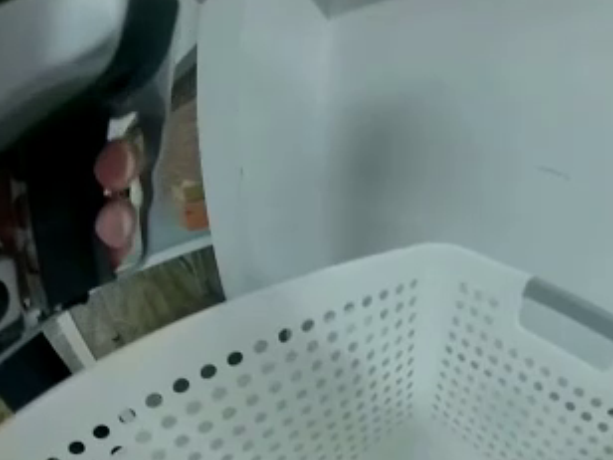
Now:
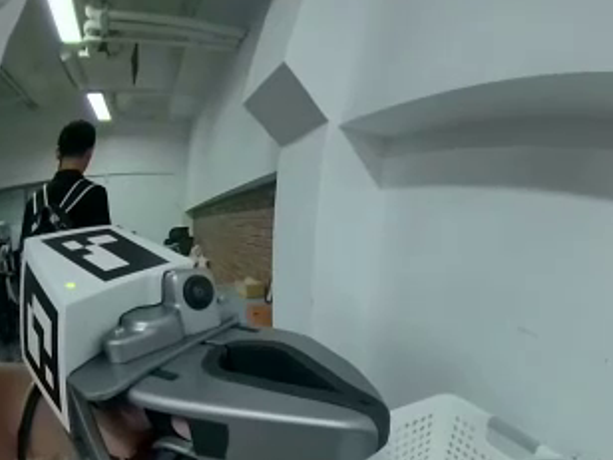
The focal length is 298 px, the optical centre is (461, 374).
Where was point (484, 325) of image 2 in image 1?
[485, 170]
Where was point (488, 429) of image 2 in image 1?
[525, 301]
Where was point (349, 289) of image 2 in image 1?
[293, 153]
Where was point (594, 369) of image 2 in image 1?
out of view
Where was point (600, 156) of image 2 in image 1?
out of view
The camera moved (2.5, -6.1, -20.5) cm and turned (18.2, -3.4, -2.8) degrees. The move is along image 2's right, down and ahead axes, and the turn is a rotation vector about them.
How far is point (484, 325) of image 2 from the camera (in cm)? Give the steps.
Same point in image 1: (485, 170)
Lens distortion: too large to triangulate
Estimated depth ~ 72.7 cm
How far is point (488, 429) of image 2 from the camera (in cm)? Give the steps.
Same point in image 1: (525, 301)
Lens distortion: small
Without the rotation = (525, 301) rotated by (-18.2, 3.4, 2.8) degrees = (543, 400)
Parallax in x = 543 - 488 = 55 px
Pixels from centre = 543 - 461 = 82 px
Depth = (focal length * move right - pixels from centre * move ahead) / parallax = (298 * 2.5 - 82 * (-20.5)) / 55 = (745 - (-1681)) / 55 = 2426 / 55 = 44.1 cm
